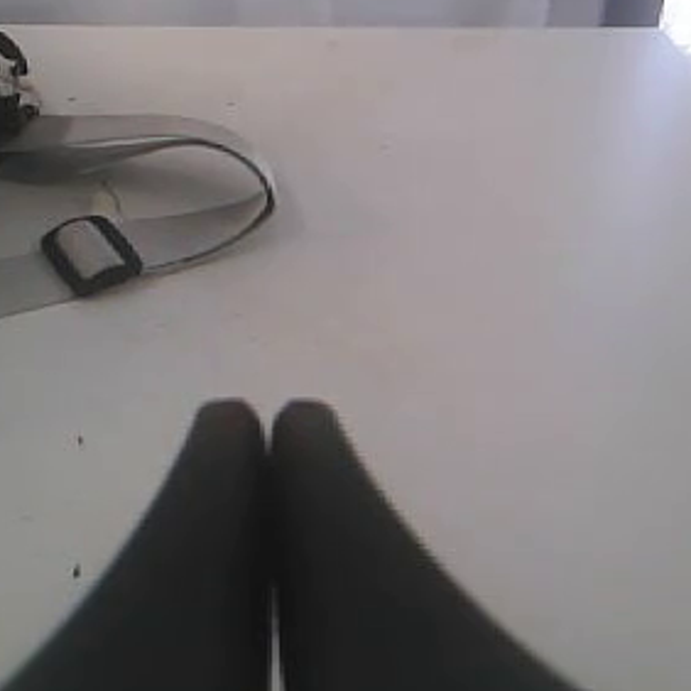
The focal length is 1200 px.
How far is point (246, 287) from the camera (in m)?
0.498
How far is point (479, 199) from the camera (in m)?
0.566
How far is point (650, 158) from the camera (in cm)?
60.7
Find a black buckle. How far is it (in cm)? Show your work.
Position in the image: (84, 248)
Edge pixels: (59, 276), (121, 235)
Size in the image = sqrt((121 - 59)^2 + (276 - 235)^2) = 74 px
True size: about 3.2 cm
Distance = focal length * true size / size in the image = 1200 * 3.2 / 74 = 51.9 cm
